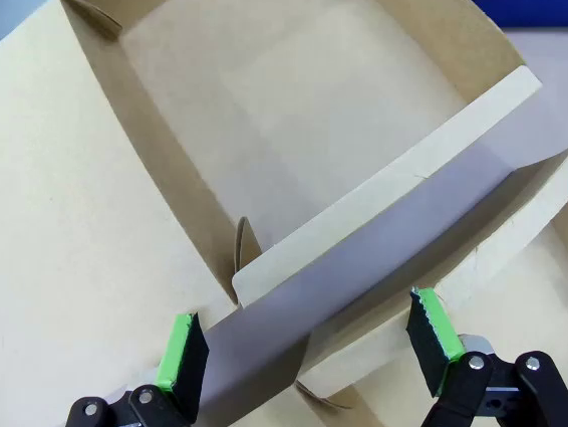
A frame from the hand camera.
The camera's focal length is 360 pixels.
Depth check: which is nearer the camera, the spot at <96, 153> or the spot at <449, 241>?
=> spot at <96, 153>
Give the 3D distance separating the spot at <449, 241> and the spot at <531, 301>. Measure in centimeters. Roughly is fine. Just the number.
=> 10
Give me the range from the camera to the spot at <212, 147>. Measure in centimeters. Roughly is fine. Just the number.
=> 25
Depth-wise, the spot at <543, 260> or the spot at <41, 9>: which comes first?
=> spot at <41, 9>
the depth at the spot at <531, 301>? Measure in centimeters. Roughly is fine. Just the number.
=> 22
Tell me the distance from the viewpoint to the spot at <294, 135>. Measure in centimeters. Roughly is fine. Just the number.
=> 24
